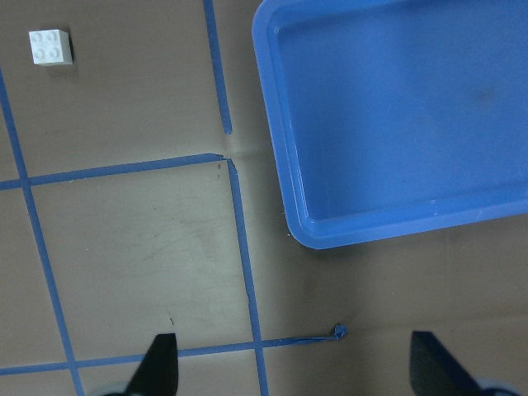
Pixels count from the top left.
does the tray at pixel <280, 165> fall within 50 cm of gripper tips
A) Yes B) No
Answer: A
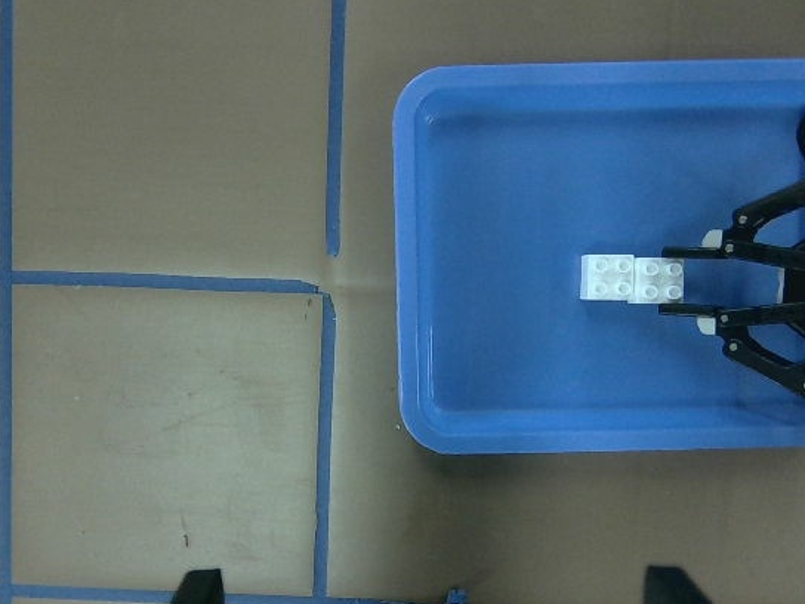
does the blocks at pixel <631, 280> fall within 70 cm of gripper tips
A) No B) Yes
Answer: B
